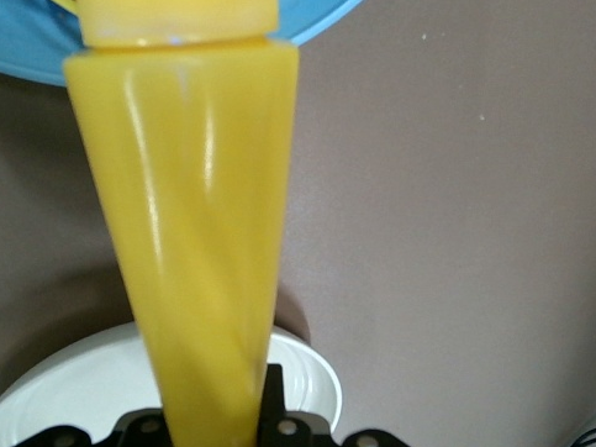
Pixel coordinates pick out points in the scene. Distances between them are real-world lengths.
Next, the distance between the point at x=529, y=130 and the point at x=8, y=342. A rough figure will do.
0.27 m
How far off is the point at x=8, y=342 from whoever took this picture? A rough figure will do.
0.20 m
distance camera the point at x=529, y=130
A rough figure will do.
0.24 m
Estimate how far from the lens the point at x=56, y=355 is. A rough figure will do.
0.20 m
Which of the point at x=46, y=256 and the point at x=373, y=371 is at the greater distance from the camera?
the point at x=373, y=371
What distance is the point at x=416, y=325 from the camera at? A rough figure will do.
0.31 m
